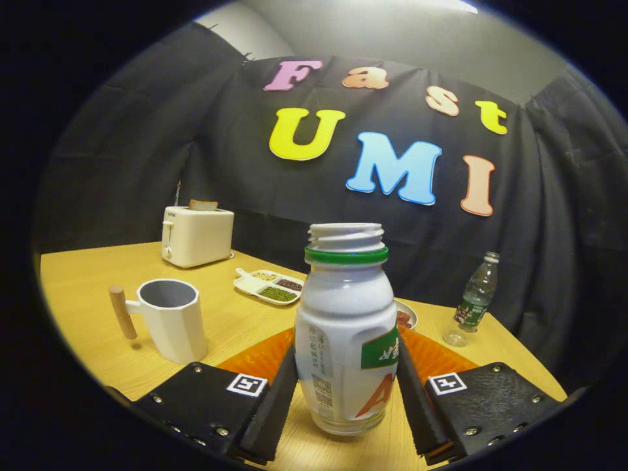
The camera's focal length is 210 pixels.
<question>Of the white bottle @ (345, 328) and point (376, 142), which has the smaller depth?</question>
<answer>white bottle @ (345, 328)</answer>
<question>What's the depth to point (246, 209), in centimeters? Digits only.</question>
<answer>81.8</answer>
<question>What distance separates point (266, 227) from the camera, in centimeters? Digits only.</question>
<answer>80.5</answer>
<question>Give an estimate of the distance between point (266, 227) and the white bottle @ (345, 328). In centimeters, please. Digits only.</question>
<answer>75.7</answer>
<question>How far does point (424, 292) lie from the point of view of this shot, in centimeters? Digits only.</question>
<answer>69.5</answer>
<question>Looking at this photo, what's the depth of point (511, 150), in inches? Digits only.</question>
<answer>22.4</answer>
